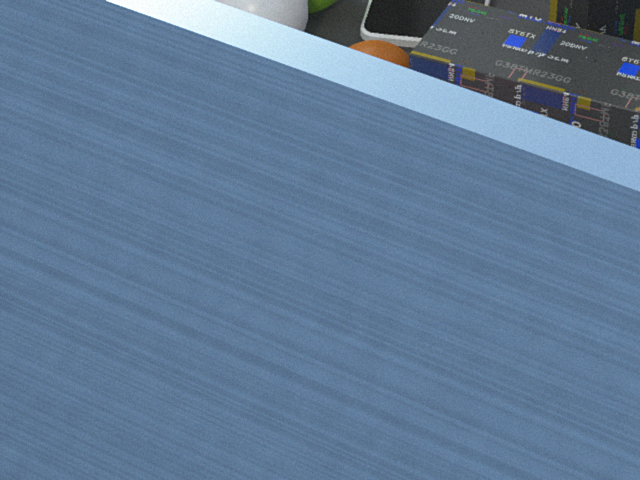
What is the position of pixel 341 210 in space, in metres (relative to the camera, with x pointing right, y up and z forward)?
(0.008, 0.010, 0.747)

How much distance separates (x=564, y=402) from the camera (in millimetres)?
738

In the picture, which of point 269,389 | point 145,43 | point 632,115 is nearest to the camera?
point 145,43

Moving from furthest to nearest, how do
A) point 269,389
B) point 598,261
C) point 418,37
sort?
1. point 418,37
2. point 269,389
3. point 598,261

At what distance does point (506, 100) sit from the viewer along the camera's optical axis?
1219 mm

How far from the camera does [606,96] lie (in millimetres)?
1195

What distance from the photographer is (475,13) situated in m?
1.26

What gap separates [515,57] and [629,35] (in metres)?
0.10

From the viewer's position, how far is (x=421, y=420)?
0.79m

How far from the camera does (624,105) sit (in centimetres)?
118.8

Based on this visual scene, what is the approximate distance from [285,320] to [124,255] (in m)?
0.08

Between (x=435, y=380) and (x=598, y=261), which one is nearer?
(x=598, y=261)

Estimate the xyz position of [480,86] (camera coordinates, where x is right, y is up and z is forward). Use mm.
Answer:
(93, 89, 1222)

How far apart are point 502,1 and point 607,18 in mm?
153

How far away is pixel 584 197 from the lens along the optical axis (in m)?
0.68

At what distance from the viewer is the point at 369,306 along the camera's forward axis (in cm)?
76.7

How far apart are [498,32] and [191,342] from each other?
467 millimetres

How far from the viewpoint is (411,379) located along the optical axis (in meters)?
0.78

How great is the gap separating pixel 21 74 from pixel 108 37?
0.06m

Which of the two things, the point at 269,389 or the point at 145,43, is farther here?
the point at 269,389

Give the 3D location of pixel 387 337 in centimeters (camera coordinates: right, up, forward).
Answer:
(2.5, -3.5, 77.1)

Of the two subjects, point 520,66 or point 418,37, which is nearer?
point 520,66

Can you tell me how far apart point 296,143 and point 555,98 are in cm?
48.6
